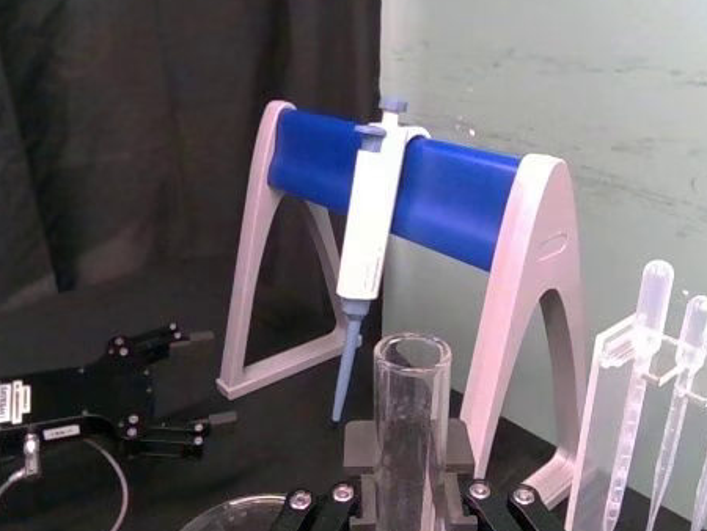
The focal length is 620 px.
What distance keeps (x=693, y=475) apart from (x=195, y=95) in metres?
0.788

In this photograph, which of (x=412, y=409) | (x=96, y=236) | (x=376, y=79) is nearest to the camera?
(x=412, y=409)

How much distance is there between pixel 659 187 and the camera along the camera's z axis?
68.3cm

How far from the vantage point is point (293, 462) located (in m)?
0.532

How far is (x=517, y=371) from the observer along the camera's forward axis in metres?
0.928

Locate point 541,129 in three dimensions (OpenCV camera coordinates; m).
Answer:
(0.237, -0.172, 0.771)

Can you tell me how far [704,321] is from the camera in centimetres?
30.3

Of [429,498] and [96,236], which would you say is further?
[96,236]

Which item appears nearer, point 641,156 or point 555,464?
point 555,464

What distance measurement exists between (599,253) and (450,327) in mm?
307

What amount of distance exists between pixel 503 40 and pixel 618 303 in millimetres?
361

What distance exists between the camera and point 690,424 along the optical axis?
0.733 metres

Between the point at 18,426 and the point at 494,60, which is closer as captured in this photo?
the point at 18,426

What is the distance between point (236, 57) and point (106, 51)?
16.8 cm

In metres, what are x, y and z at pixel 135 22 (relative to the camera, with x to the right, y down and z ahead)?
(-0.267, -0.298, 0.747)

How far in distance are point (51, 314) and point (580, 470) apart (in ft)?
2.103

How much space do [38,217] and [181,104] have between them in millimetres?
229

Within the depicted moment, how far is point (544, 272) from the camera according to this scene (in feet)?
1.185

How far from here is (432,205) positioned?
0.402 m

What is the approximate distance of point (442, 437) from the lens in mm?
144

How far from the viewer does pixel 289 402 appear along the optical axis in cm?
60.1

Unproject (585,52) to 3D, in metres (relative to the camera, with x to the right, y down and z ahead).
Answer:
(0.267, -0.245, 0.698)

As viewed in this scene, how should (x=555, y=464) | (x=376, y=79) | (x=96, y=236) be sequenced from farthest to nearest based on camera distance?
(x=376, y=79)
(x=96, y=236)
(x=555, y=464)
